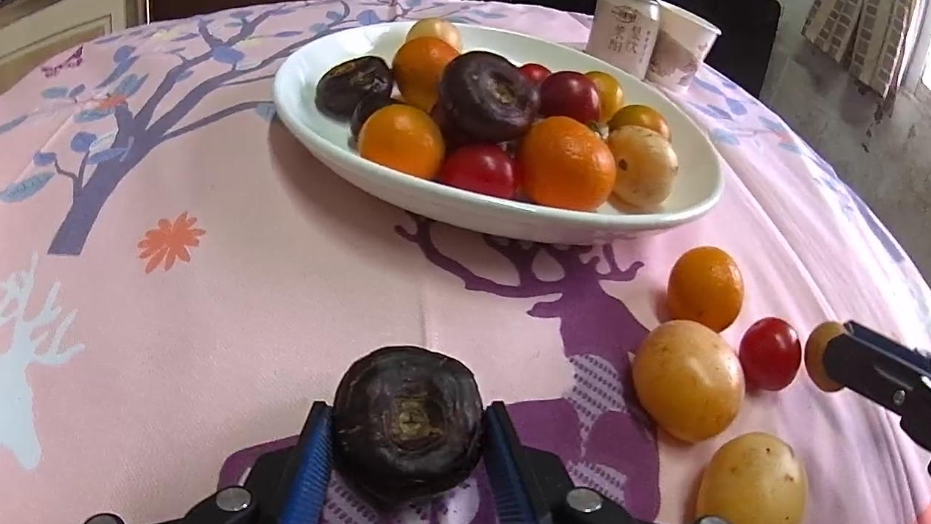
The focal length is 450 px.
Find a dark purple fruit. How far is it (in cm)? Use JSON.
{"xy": [409, 426], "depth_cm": 10.8}
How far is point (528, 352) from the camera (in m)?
0.153
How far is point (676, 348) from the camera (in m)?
0.128
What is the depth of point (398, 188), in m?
0.155
